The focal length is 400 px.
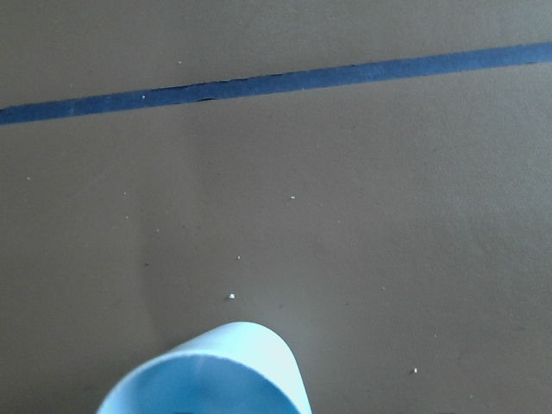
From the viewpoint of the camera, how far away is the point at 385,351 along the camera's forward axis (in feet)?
0.67

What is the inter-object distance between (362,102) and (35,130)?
181mm

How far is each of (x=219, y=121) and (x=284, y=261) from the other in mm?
83

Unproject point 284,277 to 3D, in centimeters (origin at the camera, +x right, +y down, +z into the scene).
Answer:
(0.4, 3.8, 21.0)

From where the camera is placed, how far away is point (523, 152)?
0.668 feet

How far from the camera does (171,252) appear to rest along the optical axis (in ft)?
0.70

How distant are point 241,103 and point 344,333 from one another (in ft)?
0.44

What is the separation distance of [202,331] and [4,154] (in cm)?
14.9

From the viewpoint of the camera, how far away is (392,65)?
21.0 centimetres

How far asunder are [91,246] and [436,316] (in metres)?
0.19

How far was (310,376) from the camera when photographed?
0.21 m

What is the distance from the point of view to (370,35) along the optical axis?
0.693 ft

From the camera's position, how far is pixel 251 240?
0.21m

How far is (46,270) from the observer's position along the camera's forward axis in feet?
0.72

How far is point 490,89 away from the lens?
0.21 m

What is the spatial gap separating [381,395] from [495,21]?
7.96 inches

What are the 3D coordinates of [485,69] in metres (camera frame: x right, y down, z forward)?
(0.108, -0.071, 0.207)

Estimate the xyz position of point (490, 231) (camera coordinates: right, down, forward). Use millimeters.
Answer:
(109, 13, 203)
